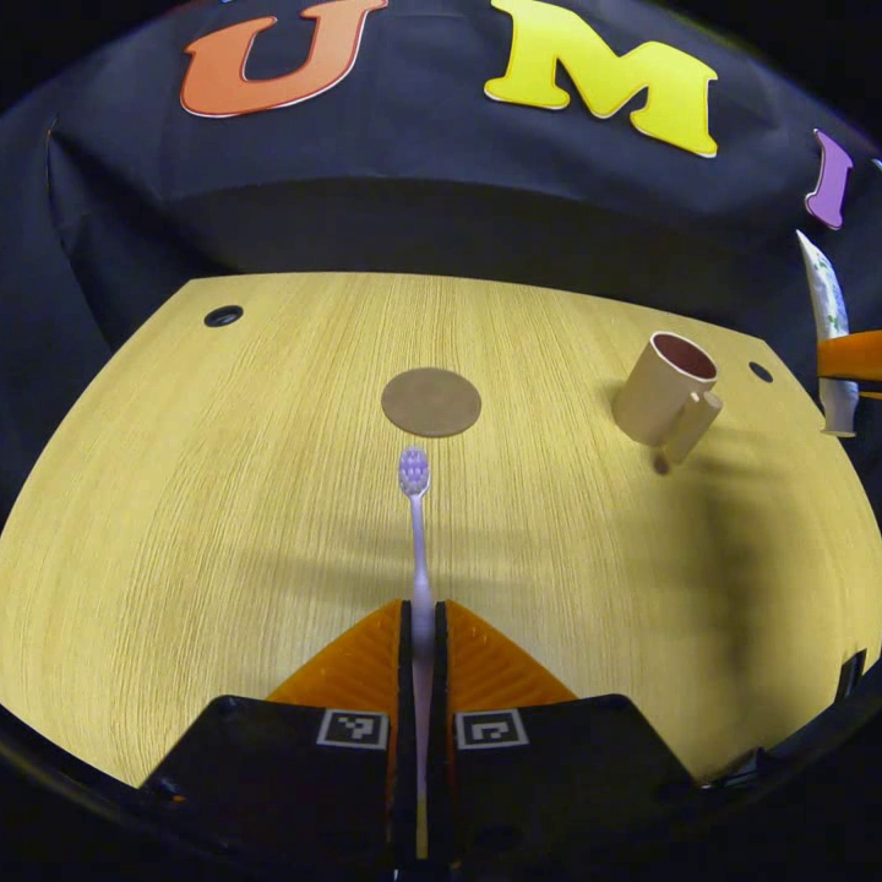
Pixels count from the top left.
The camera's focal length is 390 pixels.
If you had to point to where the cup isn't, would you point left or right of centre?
Left
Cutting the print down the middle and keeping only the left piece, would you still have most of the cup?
No
